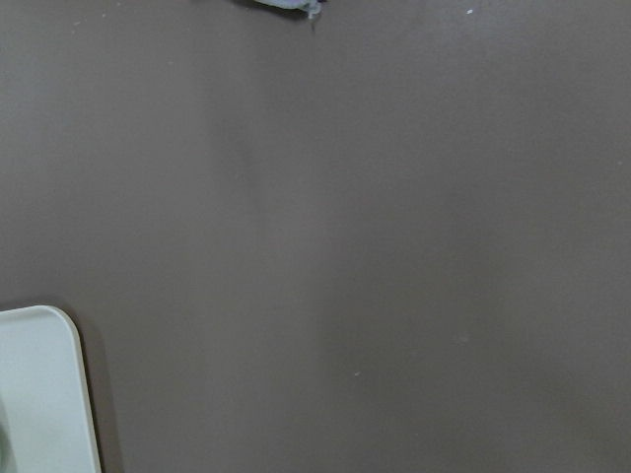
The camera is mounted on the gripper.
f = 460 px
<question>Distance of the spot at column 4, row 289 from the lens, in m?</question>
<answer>0.427 metres</answer>
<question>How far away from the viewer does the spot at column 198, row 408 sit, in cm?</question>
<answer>37.1 centimetres</answer>
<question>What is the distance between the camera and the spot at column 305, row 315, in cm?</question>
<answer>34.1 centimetres</answer>
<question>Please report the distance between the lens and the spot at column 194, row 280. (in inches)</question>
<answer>14.5 inches</answer>
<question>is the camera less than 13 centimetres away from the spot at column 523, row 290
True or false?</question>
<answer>False</answer>
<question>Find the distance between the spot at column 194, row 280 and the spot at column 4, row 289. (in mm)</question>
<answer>204 millimetres</answer>
